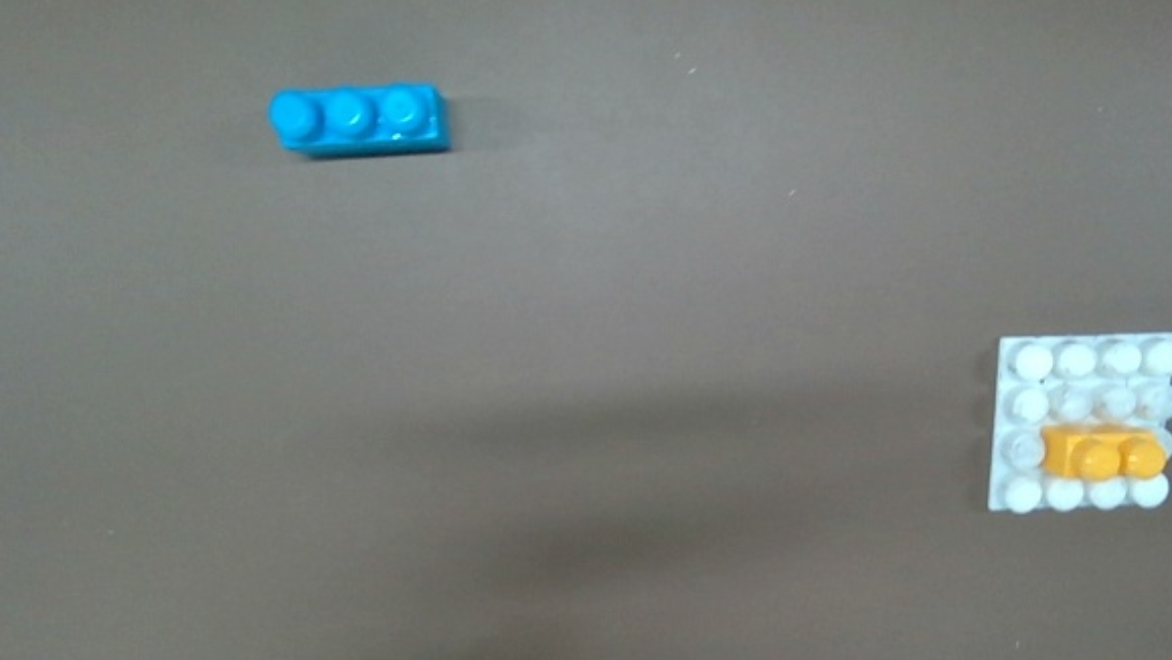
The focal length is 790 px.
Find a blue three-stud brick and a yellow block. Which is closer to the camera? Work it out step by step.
Blue three-stud brick: pixel (353, 120), depth ≈ 45.6 cm
Yellow block: pixel (1077, 452), depth ≈ 53.3 cm
Compare the depths: 45.6 < 53.3
Closer: blue three-stud brick
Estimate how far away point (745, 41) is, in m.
0.503
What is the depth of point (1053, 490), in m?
0.571
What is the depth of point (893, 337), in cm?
55.1
